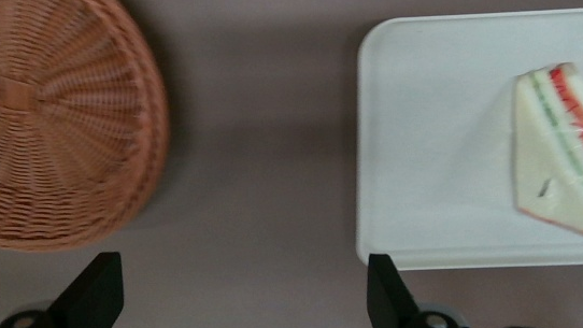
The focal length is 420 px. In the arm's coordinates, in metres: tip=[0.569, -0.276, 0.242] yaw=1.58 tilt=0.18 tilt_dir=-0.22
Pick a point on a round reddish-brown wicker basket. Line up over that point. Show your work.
Round reddish-brown wicker basket: at (51, 118)
Spot straight below the gripper: (275, 93)
Error right in the picture ≈ -0.211 m
Error up in the picture ≈ -0.021 m
Picture right, in the arm's axes = (cos(yaw), sin(yaw)) = (cos(1.58), sin(1.58)) = (-0.009, 1.000)
Picture up, in the arm's axes = (-sin(yaw), cos(yaw)) = (-1.000, -0.009)
Move = error right * picture right + error up * picture up = -0.211 * (-0.009, 1.000) + (-0.021) * (-1.000, -0.009) = (0.023, -0.211) m
New position = tip + move = (0.569, -0.276) + (0.023, -0.211) = (0.592, -0.487) m
Distance to move = sqrt(0.023^2 + (-0.211)^2) = 0.212 m
Lined up already (within 0.02 m)? 0.212 >= 0.02, so no
